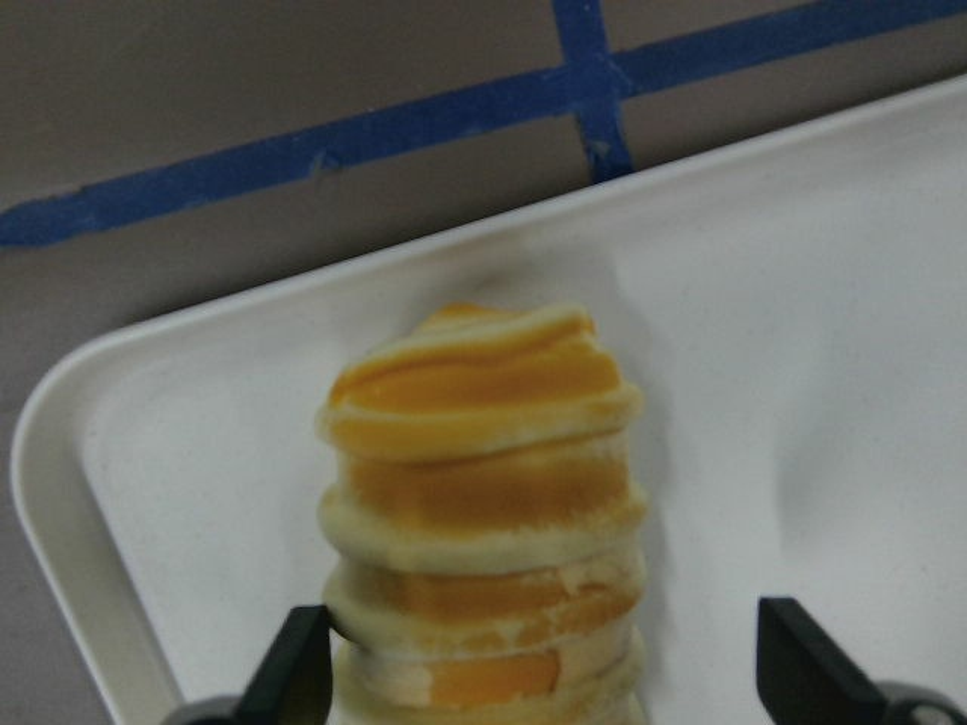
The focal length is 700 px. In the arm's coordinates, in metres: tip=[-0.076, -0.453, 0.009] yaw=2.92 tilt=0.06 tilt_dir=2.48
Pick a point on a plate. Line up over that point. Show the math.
Plate: pixel (771, 280)
Going straight down, the gripper lands at: (538, 617)
Error right in the picture ≈ 0.057 m
Error up in the picture ≈ 0.075 m
Picture right, in the arm's axes = (cos(yaw), sin(yaw)) = (cos(2.92), sin(2.92)) = (-0.976, 0.220)
Picture up, in the arm's axes = (-sin(yaw), cos(yaw)) = (-0.220, -0.976)
Move = error right × picture right + error up × picture up = 0.057 × (-0.976, 0.220) + 0.075 × (-0.220, -0.976) = (-0.072, -0.061) m
New position = tip + move = (-0.076, -0.453) + (-0.072, -0.061) = (-0.148, -0.514) m
Distance to move = √((-0.072)² + (-0.061)²) = 0.094 m
Lined up before moving (within 0.02 m)? 0.094 ≥ 0.02, so no
